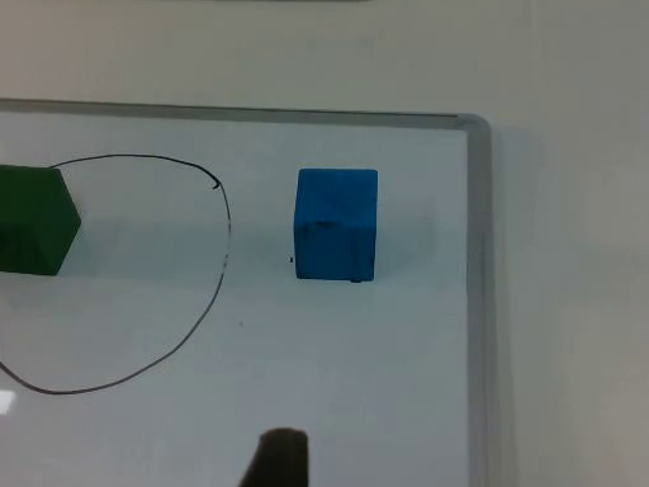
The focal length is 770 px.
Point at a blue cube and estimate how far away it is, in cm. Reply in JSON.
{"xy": [336, 201], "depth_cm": 44.8}
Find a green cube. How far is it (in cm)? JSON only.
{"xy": [18, 220], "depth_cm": 45.8}
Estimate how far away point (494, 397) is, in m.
0.415
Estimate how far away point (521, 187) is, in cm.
52.0
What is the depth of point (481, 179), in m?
0.523
